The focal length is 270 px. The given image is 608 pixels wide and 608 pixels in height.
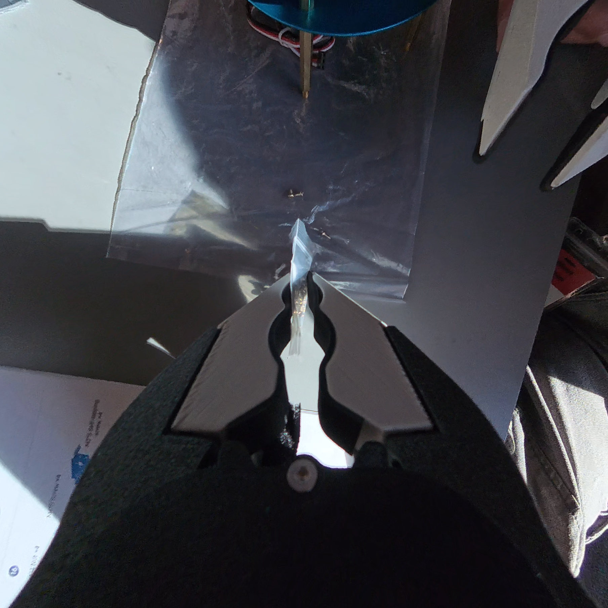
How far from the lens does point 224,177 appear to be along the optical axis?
16.2 cm

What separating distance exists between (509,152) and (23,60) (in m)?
0.30

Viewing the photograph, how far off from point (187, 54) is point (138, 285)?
0.15 metres

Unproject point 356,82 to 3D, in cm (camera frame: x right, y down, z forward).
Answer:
(3.3, -13.8, 16.6)

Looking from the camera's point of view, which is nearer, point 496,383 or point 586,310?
point 496,383

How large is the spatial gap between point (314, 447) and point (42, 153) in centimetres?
23.6

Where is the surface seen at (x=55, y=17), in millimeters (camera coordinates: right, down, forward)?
(-155, -179, 167)

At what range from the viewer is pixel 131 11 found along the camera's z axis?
0.17 metres

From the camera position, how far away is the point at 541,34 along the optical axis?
0.09 metres

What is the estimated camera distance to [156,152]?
163mm

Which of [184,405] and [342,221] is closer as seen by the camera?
[184,405]

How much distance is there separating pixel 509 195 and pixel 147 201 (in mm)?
219

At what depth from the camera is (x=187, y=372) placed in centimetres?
7.8

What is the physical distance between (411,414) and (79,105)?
0.24 m

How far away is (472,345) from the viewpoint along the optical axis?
157 mm

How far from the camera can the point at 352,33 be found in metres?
0.12

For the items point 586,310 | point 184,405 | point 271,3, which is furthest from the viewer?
point 586,310

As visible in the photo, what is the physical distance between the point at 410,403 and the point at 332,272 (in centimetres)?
10.1

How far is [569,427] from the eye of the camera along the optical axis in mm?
267

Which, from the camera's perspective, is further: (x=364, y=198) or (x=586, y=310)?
(x=586, y=310)

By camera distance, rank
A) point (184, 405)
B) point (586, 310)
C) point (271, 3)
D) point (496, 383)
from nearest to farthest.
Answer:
point (184, 405) → point (271, 3) → point (496, 383) → point (586, 310)

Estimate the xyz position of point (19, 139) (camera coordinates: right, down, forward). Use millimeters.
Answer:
(-171, -99, 163)

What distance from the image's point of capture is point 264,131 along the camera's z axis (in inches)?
6.46
